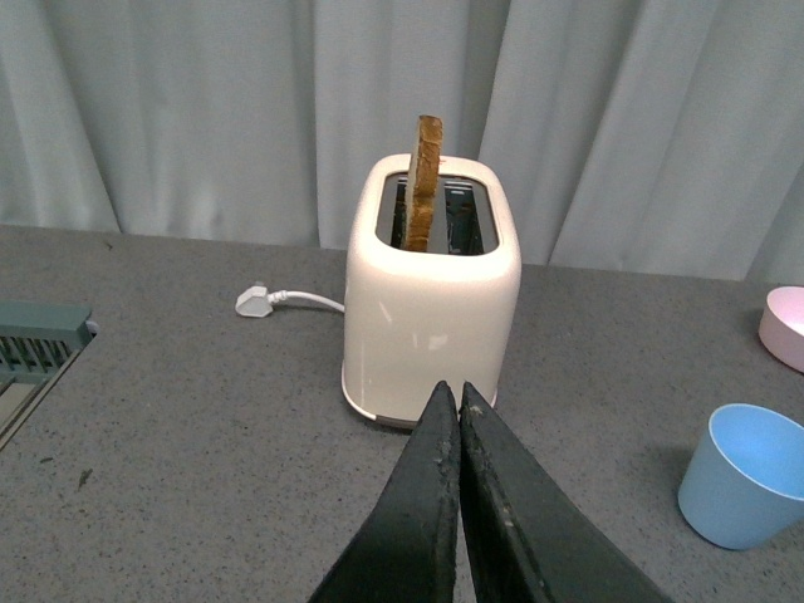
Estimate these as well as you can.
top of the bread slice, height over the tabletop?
~24.0 cm

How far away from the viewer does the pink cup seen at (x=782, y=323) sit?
~52.8 cm

